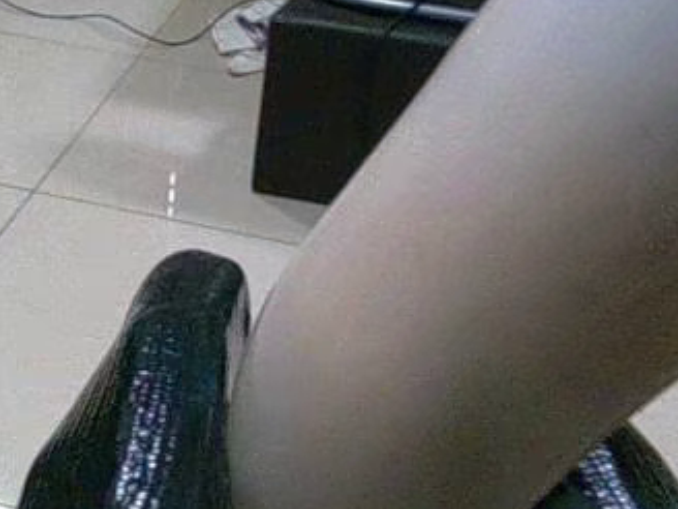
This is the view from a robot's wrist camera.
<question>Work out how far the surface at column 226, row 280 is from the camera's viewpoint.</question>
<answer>3.3 inches</answer>
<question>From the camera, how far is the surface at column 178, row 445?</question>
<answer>2.2 inches</answer>
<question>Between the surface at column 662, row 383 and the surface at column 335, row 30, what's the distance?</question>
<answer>42.4 inches</answer>
